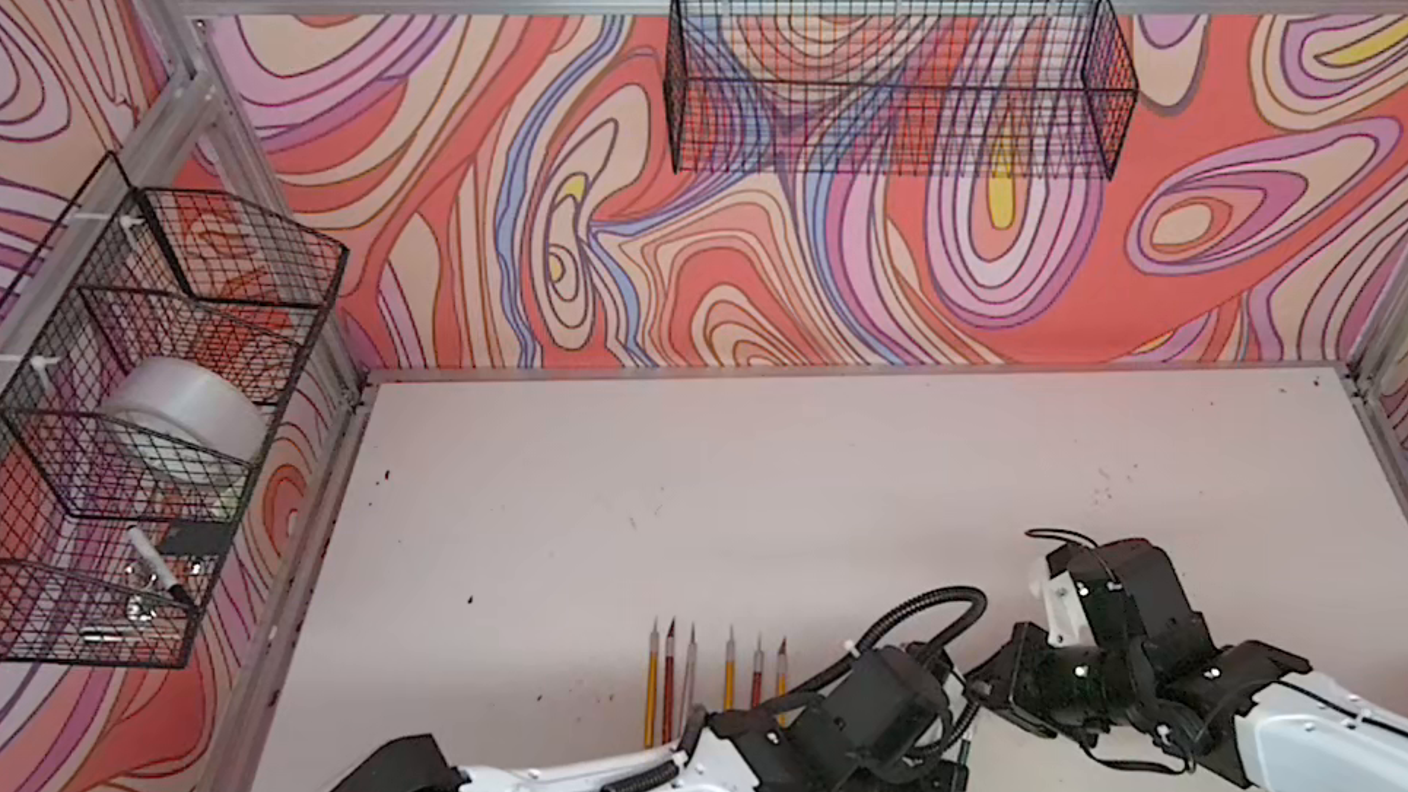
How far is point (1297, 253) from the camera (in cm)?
116.1
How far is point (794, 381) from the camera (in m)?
1.25
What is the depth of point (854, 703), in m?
0.67
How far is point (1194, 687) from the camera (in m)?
0.65
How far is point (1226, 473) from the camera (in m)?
1.14
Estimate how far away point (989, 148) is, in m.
1.06
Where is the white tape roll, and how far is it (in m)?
(180, 412), 0.757 m
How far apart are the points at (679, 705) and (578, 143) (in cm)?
55.1
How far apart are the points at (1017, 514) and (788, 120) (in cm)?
45.3
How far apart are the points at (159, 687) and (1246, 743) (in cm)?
86.8
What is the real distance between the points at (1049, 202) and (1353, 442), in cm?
43.2
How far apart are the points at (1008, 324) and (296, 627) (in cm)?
81.5
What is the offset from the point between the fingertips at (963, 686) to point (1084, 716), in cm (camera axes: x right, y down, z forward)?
6.8, -0.2, -11.9
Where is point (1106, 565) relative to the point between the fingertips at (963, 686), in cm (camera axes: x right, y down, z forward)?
6.8, -11.3, -17.5
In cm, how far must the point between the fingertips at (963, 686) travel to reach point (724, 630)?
25.3
